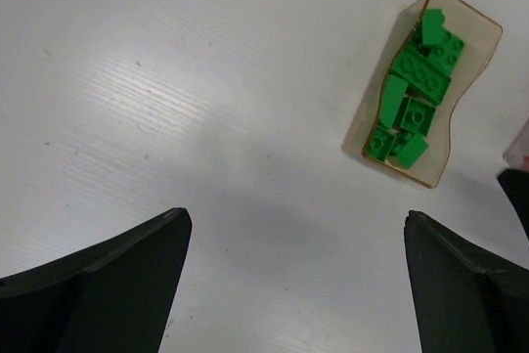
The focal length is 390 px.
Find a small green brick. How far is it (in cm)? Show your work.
Location: (418, 116)
Opposite edges: (411, 132), (422, 100)
Apparent size = sqrt((422 - 411)**2 + (132 - 100)**2) = 34 px
Real size ~ 3.3 cm
Depth = focal length * real size / apparent size = 390 * 3.3 / 34 = 37.9 cm
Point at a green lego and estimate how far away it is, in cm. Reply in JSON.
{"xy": [411, 66], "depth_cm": 36.5}
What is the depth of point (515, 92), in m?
0.42
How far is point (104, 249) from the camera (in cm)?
10.0
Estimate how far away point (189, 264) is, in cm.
36.2
